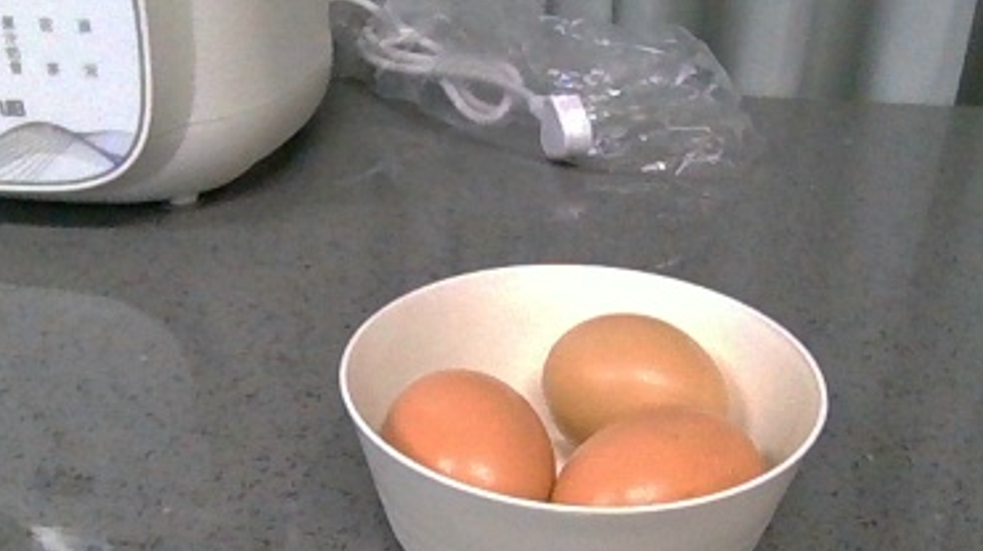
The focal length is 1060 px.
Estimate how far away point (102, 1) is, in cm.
38.5
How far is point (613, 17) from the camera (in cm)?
64.5
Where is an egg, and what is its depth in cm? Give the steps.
Pixel: (462, 422)
Opposite edges: (400, 392), (554, 469)
Span in the image = sqrt((554 - 400)^2 + (469 - 392)^2) = 172 px
Actual span ≈ 4.4 cm
Distance from the camera = focal length * actual span / span in the image = 1060 * 4.4 / 172 = 27.1 cm
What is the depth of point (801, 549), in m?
0.275
